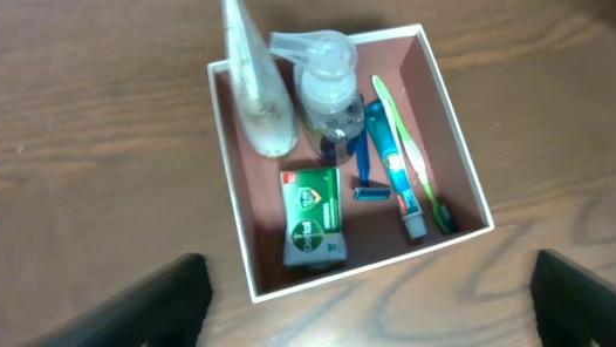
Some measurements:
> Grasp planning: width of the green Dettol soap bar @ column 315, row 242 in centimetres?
Approx. 5 cm
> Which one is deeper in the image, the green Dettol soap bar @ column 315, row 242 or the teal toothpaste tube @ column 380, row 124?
The teal toothpaste tube
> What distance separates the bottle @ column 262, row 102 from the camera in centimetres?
Approx. 23 cm
